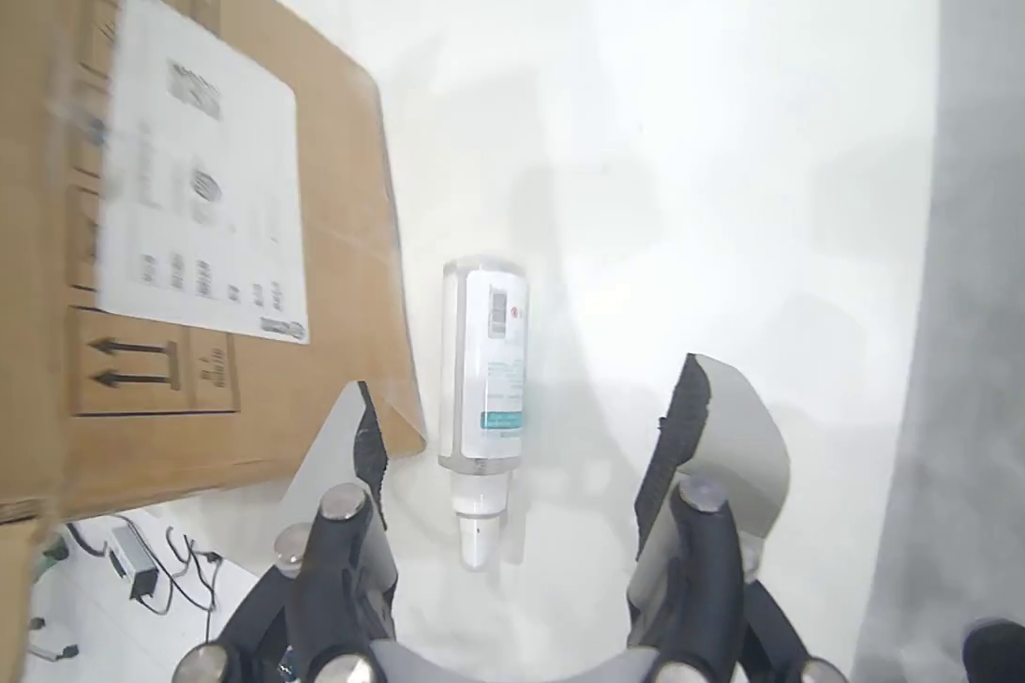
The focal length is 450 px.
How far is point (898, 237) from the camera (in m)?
0.155
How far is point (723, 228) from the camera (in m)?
0.183
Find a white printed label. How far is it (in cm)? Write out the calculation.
Position in the image: (497, 299)
Edge pixels: (491, 457), (497, 271)
Size in pixels = √((497 - 491)² + (457 - 271)²) = 186 px
Real size ≈ 8.6 cm
Depth = focal length · real size / size in pixels = 450 · 8.6 / 186 = 20.8 cm
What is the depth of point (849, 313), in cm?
16.3
